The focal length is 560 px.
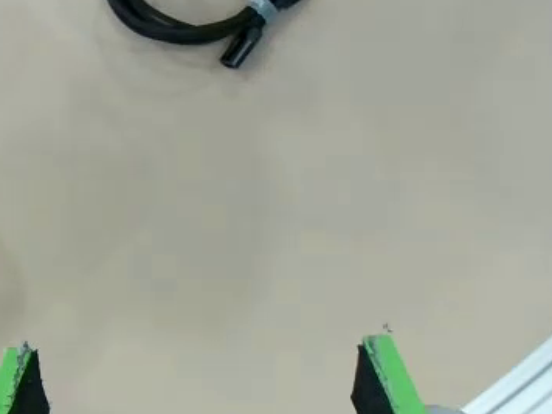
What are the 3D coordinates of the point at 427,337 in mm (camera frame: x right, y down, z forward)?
(108, 90, 379)

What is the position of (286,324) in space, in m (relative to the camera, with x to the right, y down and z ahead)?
(0.008, 0.080, 0.378)

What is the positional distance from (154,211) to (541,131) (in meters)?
0.282

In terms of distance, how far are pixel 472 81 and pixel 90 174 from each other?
0.275 m

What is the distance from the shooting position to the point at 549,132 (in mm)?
375

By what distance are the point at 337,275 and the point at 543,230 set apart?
0.511 feet

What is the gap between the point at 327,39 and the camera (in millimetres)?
371

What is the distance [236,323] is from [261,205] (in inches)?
3.24

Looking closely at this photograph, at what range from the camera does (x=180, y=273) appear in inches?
14.82

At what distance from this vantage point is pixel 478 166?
14.77 inches

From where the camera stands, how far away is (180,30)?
1.179 feet

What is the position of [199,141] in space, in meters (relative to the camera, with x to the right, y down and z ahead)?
(-0.051, -0.044, 0.373)

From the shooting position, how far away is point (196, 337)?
378mm

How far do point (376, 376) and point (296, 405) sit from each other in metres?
0.275

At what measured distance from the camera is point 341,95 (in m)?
0.373

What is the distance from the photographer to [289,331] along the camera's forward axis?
0.378 m

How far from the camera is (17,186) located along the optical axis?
1.226ft

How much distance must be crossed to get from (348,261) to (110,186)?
0.557ft
